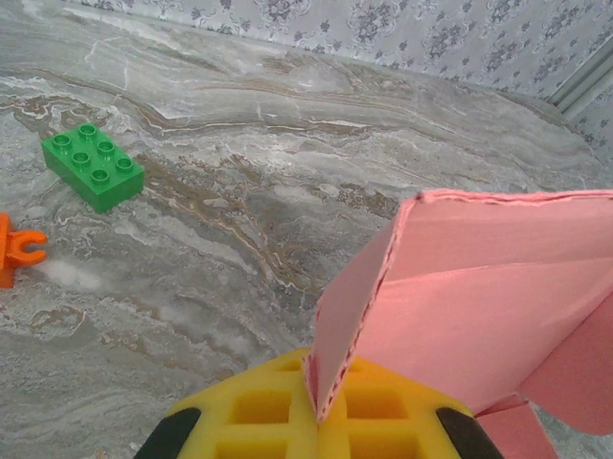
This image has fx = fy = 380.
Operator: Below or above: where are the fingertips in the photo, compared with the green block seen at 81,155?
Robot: below
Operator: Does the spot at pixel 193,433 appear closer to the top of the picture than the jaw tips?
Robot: no
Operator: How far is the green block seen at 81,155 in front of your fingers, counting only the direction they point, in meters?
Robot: 0.142 m
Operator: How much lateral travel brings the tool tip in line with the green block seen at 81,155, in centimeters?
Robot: 13.5 cm left
